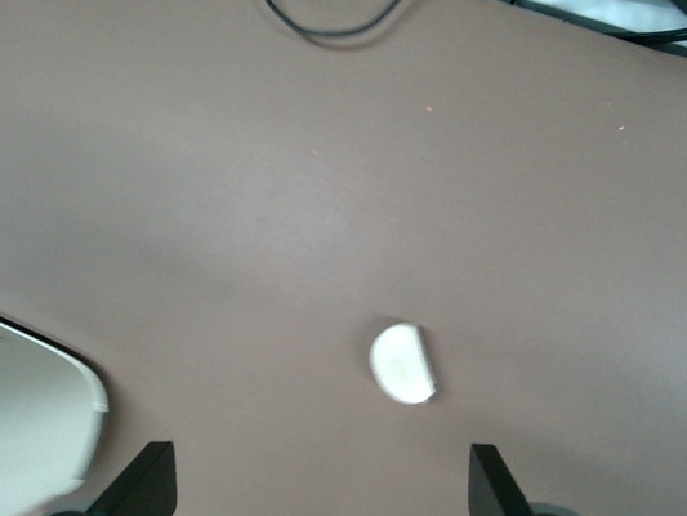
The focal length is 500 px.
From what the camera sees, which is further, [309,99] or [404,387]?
[309,99]

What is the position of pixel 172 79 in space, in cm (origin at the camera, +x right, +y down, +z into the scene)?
(-15.6, -16.2, 46.5)

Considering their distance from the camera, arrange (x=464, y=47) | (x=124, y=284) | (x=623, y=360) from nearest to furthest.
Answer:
(x=623, y=360)
(x=464, y=47)
(x=124, y=284)

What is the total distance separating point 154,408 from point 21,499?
0.118 m

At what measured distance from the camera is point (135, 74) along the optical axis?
0.472 metres

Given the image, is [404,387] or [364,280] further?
[364,280]

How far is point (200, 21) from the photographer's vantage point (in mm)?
462

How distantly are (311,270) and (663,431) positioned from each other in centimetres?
31.1

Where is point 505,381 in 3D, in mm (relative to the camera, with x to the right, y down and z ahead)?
(133, 101, 401)

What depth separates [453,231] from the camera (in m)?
0.414

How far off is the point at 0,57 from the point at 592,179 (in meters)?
0.557

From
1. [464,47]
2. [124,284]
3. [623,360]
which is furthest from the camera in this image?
[124,284]

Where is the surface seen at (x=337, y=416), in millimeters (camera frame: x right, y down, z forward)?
(-5, 137, 425)

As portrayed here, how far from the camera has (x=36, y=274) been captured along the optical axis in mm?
485

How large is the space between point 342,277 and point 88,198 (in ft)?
0.838

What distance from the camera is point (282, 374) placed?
436 mm

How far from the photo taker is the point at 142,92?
47.0 centimetres

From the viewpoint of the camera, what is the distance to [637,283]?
0.386 metres

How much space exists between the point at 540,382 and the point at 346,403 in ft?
0.532

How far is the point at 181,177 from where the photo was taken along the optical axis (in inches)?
18.11

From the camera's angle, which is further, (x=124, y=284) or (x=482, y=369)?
(x=124, y=284)

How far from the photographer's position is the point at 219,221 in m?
0.452

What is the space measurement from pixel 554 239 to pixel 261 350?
0.265 metres
